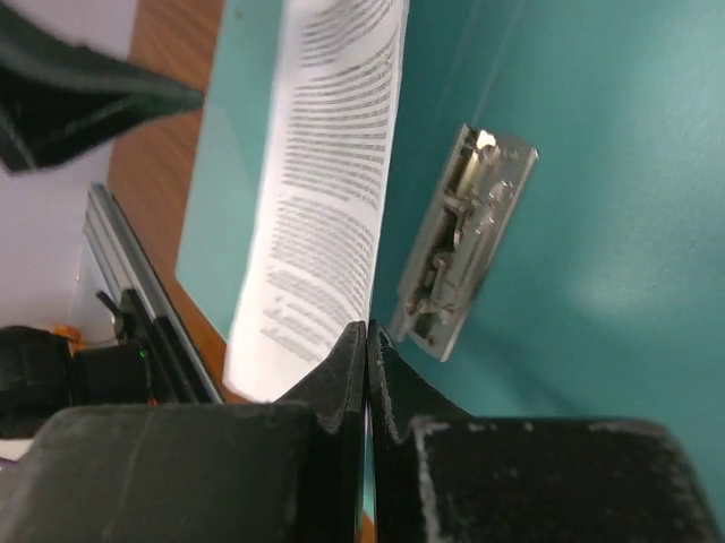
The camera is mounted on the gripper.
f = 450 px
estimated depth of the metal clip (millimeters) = 188
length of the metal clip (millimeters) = 100
